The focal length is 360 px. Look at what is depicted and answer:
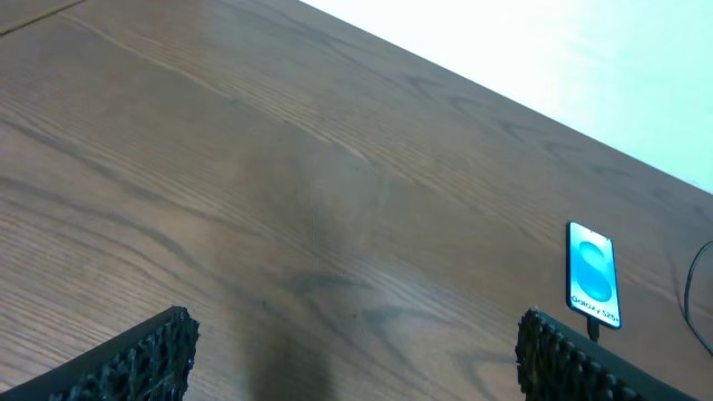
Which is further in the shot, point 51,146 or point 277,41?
point 277,41

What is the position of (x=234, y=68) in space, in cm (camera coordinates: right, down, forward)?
(-19.5, -20.5, 55.8)

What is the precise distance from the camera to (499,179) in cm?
58.6

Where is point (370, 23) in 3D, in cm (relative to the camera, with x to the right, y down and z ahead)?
(1.9, -34.6, 70.6)

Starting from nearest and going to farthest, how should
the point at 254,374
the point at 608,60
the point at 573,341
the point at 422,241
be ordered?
the point at 573,341 < the point at 254,374 < the point at 422,241 < the point at 608,60

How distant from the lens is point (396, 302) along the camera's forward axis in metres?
0.412

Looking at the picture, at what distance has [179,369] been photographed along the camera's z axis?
8.8cm

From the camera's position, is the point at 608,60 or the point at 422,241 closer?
the point at 422,241

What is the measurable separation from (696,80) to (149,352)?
0.867 m

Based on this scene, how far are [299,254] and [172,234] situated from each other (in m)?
0.136

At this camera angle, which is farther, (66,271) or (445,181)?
(445,181)

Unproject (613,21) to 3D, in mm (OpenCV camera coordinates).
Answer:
(418, -296, 593)

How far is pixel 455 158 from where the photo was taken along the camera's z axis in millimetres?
584

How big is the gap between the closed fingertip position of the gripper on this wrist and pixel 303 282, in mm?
310

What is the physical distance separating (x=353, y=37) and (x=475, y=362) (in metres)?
0.602

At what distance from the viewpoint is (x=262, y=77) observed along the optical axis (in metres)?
0.565

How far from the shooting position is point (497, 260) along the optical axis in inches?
19.22

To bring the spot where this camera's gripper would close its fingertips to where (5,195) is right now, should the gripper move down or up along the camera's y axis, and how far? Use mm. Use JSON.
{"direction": "up", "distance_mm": 39}

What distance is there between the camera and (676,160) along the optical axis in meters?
0.734

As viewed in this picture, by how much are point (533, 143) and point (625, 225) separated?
20.8cm

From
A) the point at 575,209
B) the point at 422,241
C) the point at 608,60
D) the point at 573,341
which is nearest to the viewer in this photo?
the point at 573,341

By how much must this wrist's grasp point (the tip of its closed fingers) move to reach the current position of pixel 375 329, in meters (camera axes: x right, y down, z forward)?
(0.017, 0.104, 0.292)

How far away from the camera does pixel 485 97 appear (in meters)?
0.717

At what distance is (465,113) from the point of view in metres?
0.664

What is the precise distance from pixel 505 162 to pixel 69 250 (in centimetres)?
60.3

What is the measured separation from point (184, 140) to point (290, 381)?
0.314 m

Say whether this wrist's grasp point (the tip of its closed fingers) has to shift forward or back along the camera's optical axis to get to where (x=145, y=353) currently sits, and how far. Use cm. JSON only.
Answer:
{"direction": "back", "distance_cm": 2.1}
